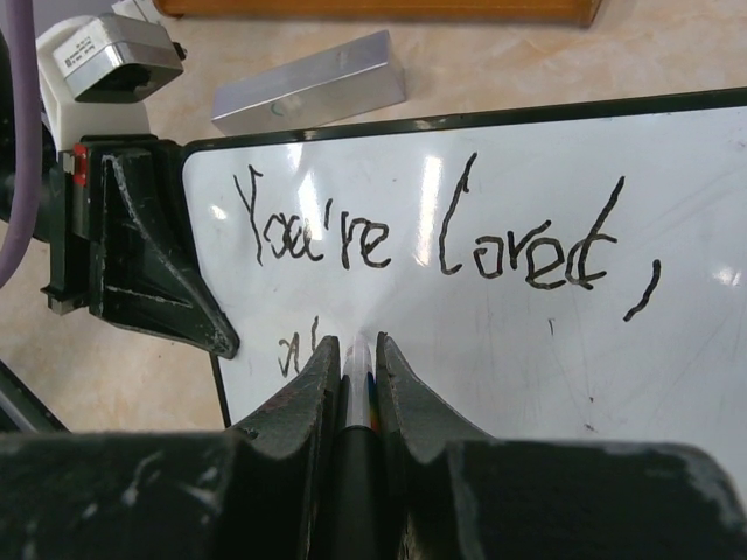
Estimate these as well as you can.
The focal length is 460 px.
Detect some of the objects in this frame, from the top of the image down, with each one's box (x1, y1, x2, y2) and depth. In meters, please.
1. silver metal block: [54, 14, 183, 103]; 0.200 m
2. silver metal block: [212, 30, 406, 135]; 0.357 m

